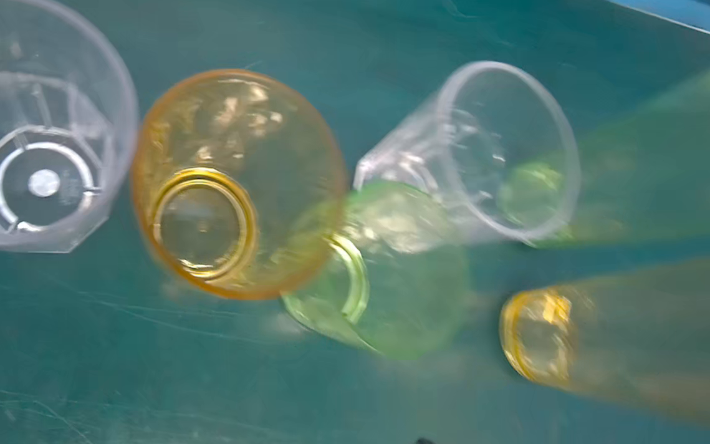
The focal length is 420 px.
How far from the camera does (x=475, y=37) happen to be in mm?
369

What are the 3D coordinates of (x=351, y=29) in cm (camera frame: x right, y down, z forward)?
(-0.6, -12.7, 30.6)

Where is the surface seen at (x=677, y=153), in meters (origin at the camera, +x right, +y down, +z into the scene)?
(0.156, -0.033, 0.260)

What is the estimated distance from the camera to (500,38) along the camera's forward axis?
38.3 cm

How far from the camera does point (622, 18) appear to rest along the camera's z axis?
47.0cm

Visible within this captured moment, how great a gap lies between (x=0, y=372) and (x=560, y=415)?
0.353 meters

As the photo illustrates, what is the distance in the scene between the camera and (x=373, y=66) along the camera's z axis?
0.310 metres

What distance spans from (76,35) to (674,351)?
0.293 meters

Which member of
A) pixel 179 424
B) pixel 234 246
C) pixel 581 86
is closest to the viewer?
pixel 179 424

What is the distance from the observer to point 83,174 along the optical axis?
19.4 cm

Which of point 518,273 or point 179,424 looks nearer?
point 179,424

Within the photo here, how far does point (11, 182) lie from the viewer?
0.175 meters

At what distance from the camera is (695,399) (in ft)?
0.781

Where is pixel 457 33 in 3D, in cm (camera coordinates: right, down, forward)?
(7.5, -13.8, 36.0)

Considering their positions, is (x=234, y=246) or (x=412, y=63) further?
(x=412, y=63)

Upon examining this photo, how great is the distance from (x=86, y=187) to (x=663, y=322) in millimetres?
295

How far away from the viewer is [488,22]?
0.380 metres

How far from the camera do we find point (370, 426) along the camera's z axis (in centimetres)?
25.8

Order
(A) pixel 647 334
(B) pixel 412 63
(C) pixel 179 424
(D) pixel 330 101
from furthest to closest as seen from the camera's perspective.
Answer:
1. (B) pixel 412 63
2. (D) pixel 330 101
3. (A) pixel 647 334
4. (C) pixel 179 424

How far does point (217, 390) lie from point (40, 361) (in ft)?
0.294

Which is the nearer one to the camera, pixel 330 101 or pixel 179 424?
pixel 179 424

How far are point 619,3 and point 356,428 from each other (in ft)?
1.458

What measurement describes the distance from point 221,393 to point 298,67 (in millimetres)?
195
